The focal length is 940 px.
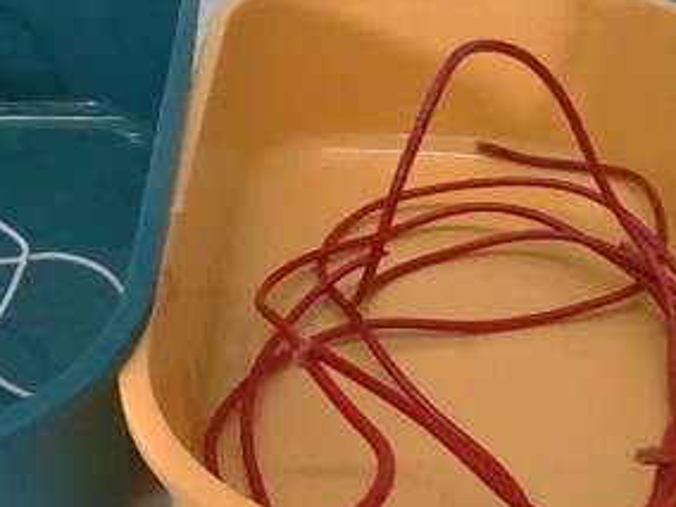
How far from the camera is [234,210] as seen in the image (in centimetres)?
30.5

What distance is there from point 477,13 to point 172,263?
7.14 inches

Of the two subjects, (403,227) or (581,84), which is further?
(581,84)

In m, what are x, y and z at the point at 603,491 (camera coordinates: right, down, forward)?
(0.066, 0.059, 0.235)

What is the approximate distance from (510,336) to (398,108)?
109mm

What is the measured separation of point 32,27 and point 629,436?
0.25m

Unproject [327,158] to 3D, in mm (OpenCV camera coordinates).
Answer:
(-5, -34, 348)

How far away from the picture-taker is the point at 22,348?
25.4 cm

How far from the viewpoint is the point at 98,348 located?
0.17m

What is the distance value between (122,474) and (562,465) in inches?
4.47

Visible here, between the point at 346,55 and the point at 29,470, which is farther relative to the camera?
the point at 346,55

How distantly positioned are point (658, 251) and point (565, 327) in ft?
0.14

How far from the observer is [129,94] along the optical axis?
34.5 centimetres

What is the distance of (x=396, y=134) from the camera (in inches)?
13.96

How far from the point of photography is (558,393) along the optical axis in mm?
262

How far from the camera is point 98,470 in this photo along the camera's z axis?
0.18 meters

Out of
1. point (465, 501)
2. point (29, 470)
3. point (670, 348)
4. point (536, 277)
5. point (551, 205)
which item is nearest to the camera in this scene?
point (29, 470)

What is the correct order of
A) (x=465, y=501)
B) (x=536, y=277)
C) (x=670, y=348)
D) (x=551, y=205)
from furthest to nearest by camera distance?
(x=551, y=205), (x=536, y=277), (x=670, y=348), (x=465, y=501)

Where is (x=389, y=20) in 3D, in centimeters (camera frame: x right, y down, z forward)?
(1.7, -8.0, 33.7)

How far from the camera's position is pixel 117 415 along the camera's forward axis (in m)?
0.18

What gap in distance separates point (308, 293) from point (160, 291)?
0.10 metres

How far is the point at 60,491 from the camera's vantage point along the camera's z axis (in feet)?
0.56

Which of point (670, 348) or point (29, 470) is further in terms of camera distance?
point (670, 348)
